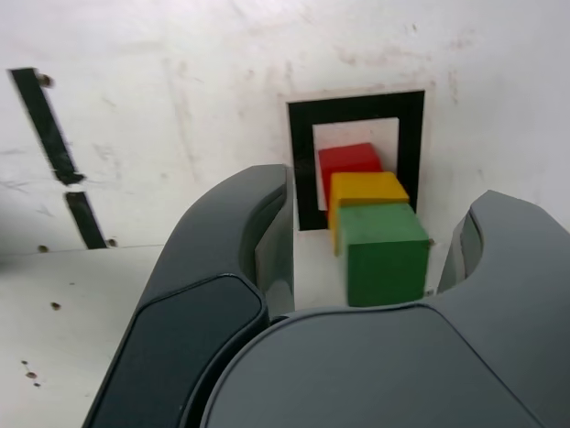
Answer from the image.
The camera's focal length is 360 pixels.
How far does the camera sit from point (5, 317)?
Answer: 35.8 cm.
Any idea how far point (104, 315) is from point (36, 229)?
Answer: 10.7 cm.
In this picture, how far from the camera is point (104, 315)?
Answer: 35.5 cm.
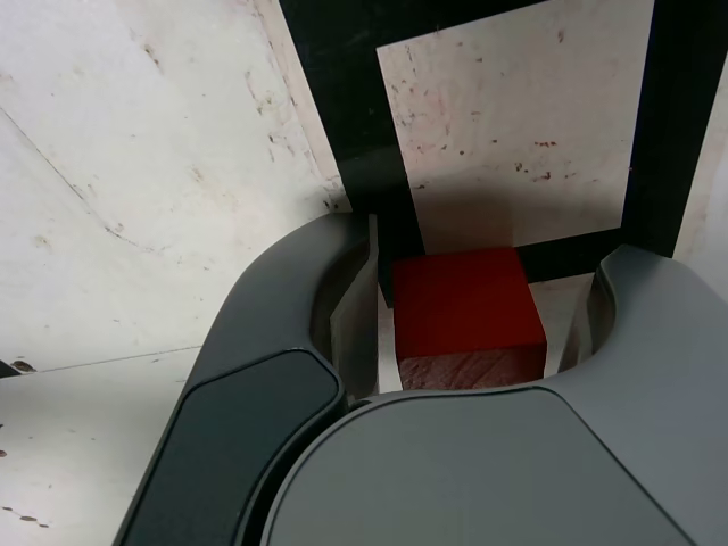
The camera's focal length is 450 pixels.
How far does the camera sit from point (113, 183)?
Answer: 12.9 cm.
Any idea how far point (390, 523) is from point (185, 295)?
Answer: 13.1 cm.
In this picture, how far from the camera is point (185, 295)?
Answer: 16.1 cm.
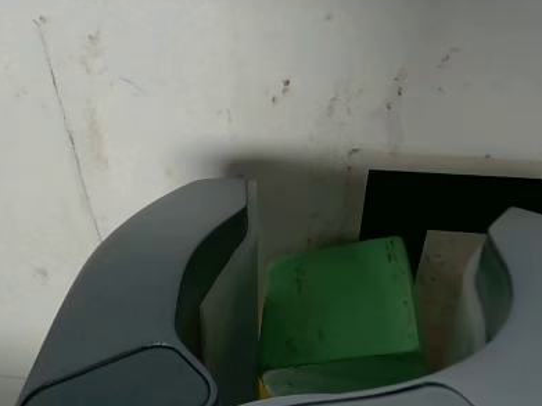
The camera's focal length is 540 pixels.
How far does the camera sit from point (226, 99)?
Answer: 13.4 cm.
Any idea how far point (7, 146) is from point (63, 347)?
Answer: 9.2 cm.
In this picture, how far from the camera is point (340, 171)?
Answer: 14.4 cm.
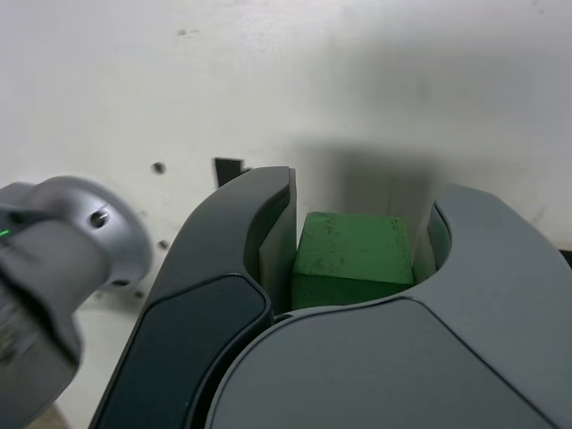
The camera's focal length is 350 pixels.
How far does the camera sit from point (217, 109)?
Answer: 20.4 cm.
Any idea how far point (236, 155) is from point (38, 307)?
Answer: 14.9 cm.
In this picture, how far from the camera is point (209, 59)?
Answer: 18.9 cm.
